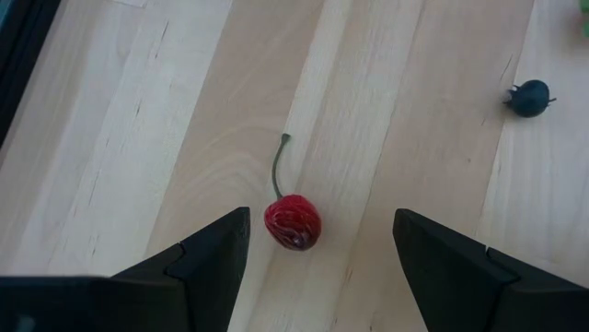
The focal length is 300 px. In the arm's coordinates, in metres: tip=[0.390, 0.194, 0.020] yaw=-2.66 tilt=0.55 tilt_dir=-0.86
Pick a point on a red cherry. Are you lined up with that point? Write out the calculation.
Red cherry: pixel (294, 222)
Where the gripper would land: (327, 221)
Gap right in the picture: about -0.013 m
Gap up in the picture: about 0.000 m
Picture right, in the arm's axes = (cos(yaw), sin(yaw)) = (cos(-2.66), sin(-2.66)) = (-0.886, -0.463)
Picture up, in the arm's axes = (-sin(yaw), cos(yaw)) = (0.463, -0.886)
Move = gap right * picture right + gap up * picture up = -0.013 * (-0.886, -0.463) + 0.000 * (0.463, -0.886) = (0.012, 0.006) m
New position = tip + move = (0.390, 0.194) + (0.012, 0.006) = (0.402, 0.200) m
Distance to move = sqrt(0.012^2 + 0.006^2) = 0.013 m
Lined up (within 0.02 m)? 0.013 < 0.02, so yes
